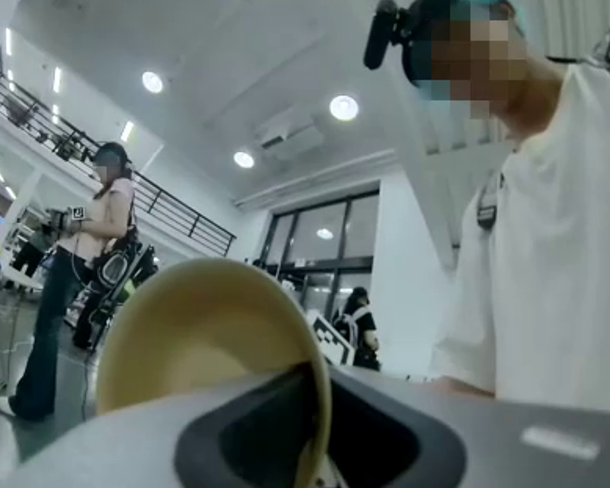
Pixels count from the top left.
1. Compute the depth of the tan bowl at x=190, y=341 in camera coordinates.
0.13 metres
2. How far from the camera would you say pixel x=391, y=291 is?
3.60 metres
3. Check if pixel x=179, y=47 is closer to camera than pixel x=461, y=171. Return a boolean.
False
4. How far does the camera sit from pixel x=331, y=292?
4.60 metres
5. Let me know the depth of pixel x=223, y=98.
5.06 metres
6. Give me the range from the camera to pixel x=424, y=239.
3.68 metres
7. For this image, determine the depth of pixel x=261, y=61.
4.23 metres
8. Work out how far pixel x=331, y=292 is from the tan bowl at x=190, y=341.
4.60 metres
